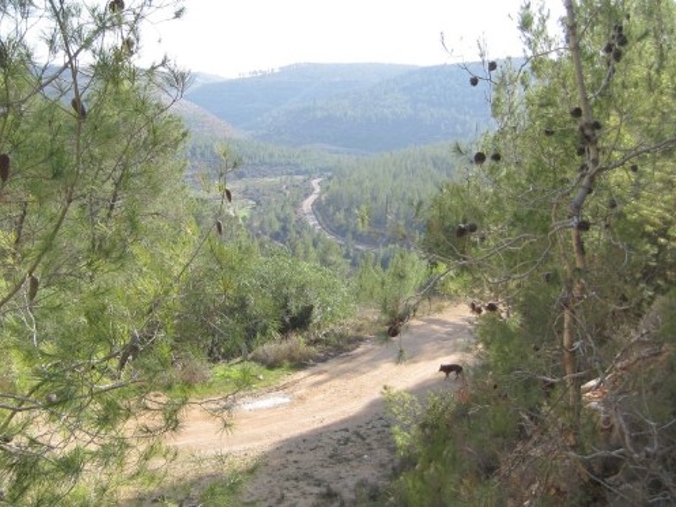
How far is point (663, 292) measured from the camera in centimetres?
498

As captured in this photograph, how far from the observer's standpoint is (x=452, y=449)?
475 cm

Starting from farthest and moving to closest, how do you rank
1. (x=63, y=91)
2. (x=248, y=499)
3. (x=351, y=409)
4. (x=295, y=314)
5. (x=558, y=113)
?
(x=295, y=314), (x=351, y=409), (x=248, y=499), (x=558, y=113), (x=63, y=91)

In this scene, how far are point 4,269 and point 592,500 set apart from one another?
3.30 meters

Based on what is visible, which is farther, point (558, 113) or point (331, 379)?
point (331, 379)

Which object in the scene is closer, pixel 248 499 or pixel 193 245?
pixel 193 245

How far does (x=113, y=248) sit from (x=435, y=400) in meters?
3.56

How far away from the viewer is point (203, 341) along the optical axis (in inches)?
149

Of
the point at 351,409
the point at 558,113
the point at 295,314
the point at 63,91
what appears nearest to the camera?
the point at 63,91

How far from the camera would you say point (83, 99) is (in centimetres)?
309

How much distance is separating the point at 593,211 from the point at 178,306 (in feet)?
9.50

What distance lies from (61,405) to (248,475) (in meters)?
1.39

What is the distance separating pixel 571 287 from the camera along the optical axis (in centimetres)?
333

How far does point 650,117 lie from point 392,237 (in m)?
1.70

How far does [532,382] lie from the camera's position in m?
3.85

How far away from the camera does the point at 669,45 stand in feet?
19.5

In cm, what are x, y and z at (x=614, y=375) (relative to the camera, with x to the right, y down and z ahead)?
(168, 75, 418)

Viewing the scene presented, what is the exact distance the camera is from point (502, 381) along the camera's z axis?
3820mm

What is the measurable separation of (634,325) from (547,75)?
2.17 metres

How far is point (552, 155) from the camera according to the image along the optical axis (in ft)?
15.5

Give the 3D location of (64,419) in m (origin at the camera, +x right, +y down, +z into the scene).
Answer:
(-1.33, 0.81, 3.26)

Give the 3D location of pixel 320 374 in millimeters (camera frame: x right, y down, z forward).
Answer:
(-324, 2198, 12277)

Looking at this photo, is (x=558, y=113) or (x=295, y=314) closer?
(x=558, y=113)
